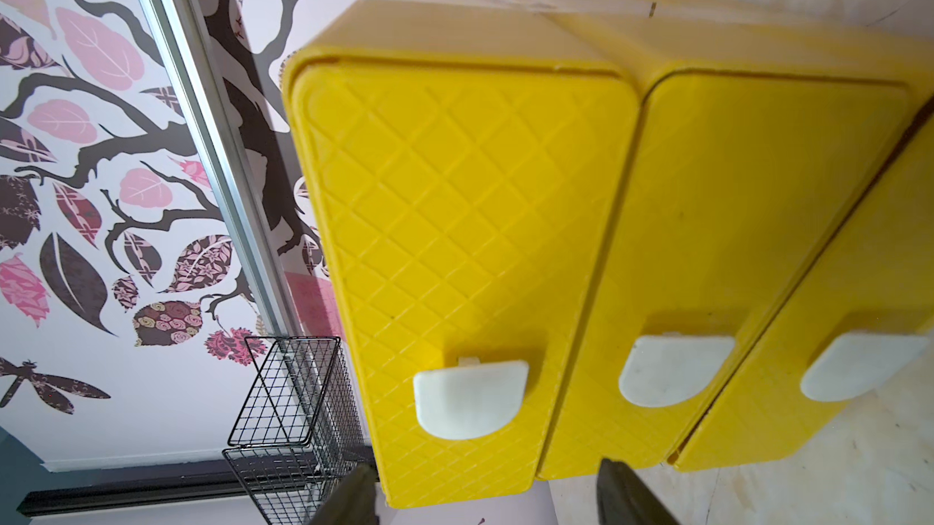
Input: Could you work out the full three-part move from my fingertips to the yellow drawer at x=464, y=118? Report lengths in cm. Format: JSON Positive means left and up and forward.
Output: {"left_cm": 0.5, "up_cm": 7.9, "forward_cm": 1.9}
